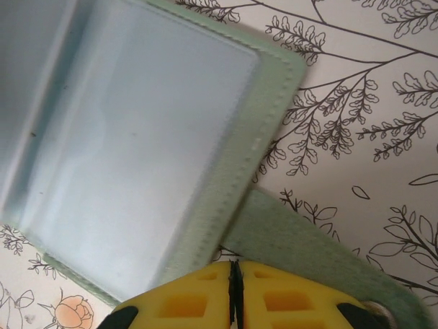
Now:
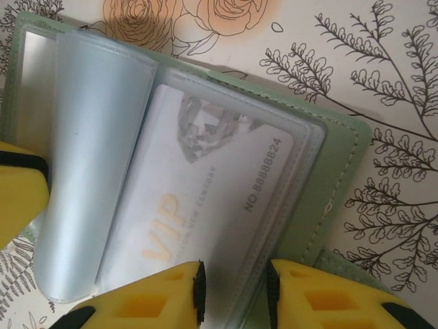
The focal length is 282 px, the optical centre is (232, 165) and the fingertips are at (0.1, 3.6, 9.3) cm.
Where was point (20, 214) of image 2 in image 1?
out of view
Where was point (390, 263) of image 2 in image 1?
[286, 149]
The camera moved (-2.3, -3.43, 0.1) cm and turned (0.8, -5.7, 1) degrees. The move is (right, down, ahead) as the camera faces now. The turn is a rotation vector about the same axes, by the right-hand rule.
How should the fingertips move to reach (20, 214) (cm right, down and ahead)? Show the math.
Match in image 1: out of view, so can't triangulate
Depth ≈ 10.0 cm
Right of the camera = (x - centre x) * depth / focal length = (20 - 232) * 10.0 / 282 = -7.5 cm
Down from the camera = (y - centre y) * depth / focal length = (214 - 165) * 10.0 / 282 = 1.7 cm
From the fingertips = (right, down, depth) - fingertips = (-7.5, 1.7, 10.0) - (0.1, 3.6, 9.3) = (-7.6, -1.9, 0.7) cm
Would closing now pinch that exact spot? no
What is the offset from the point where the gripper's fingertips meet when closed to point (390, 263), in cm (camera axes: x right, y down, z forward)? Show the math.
Match in image 1: (286, 149)
Lens distortion: small
Without the rotation = (286, 149) rotated by (-0.8, 5.7, -1) degrees = (315, 151)
Disparity in y = 151 - 263 = -112 px
Pixels from centre = 151 - 165 = -14 px
Depth = (focal length * move down - pixels from centre * move ahead) / disparity = (282 * (-3.43) - (-14) * 0.1) / (-112) = (-967.26 - (-1.4)) / (-112) = -965.86 / (-112) = 8.6 cm
Right of the camera = (x - centre x) * depth / focal length = (390 - 232) * 8.6 / 282 = 4.8 cm
Down from the camera = (y - centre y) * depth / focal length = (263 - 165) * 8.6 / 282 = 3.0 cm
From the fingertips = (right, down, depth) - fingertips = (4.8, 3.0, 8.6) - (0.1, 3.6, 9.3) = (4.7, -0.6, -0.7) cm
Would closing now pinch that exact spot? maybe
